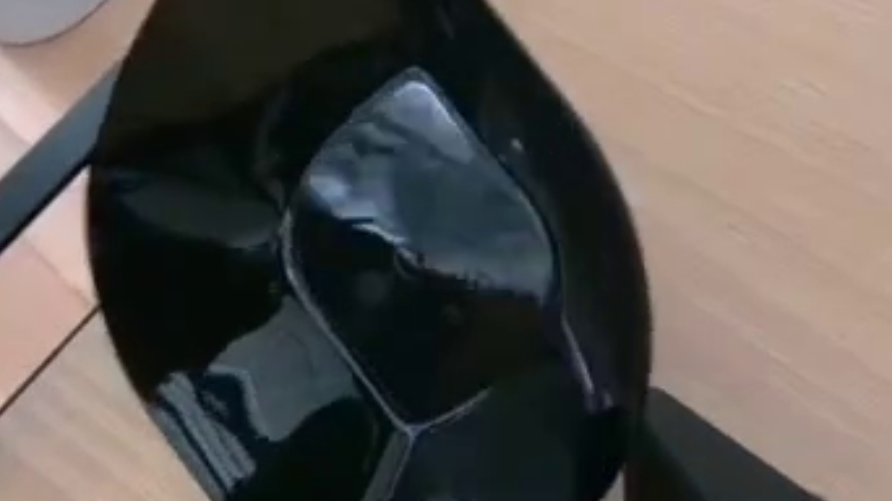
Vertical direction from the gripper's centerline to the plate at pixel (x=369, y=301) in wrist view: up
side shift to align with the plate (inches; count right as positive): -1.2
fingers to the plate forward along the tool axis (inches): 0.6
